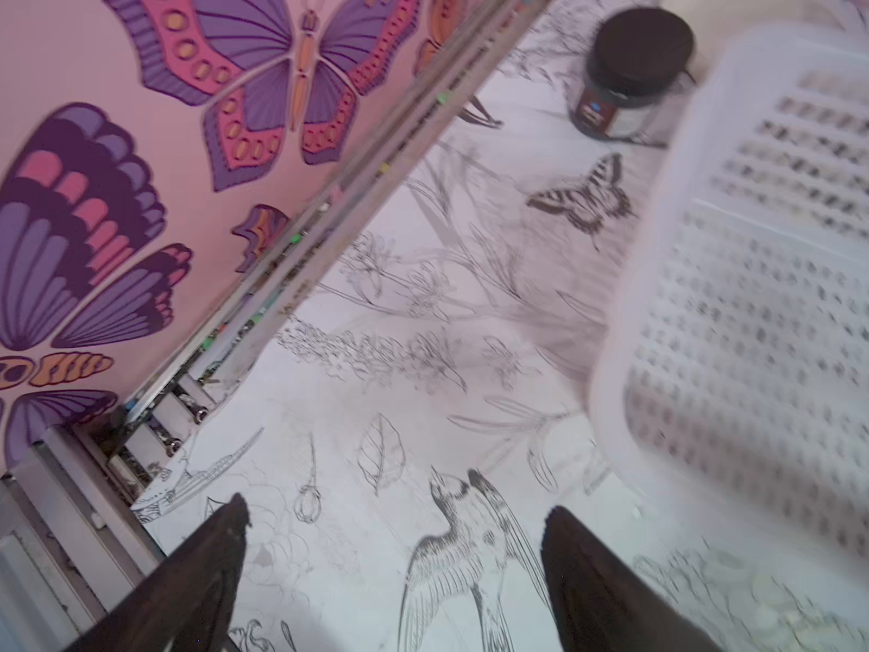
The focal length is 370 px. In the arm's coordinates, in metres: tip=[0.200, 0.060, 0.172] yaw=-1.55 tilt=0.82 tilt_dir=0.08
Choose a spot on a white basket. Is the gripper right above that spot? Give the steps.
White basket: pixel (762, 388)
Where the gripper would land: (413, 485)
Error right in the picture: about 0.238 m
Error up in the picture: about 0.057 m
Picture right, in the arm's axes = (cos(yaw), sin(yaw)) = (cos(-1.55), sin(-1.55)) = (0.021, -1.000)
Picture up, in the arm's axes = (-sin(yaw), cos(yaw)) = (1.000, 0.021)
Move = error right * picture right + error up * picture up = 0.238 * (0.021, -1.000) + 0.057 * (1.000, 0.021) = (0.062, -0.237) m
Target = tip + move = (0.200, 0.060) + (0.062, -0.237) = (0.262, -0.177) m
Length of the move = sqrt(0.062^2 + (-0.237)^2) = 0.245 m
Lined up (within 0.02 m)? 0.245 >= 0.02, so no
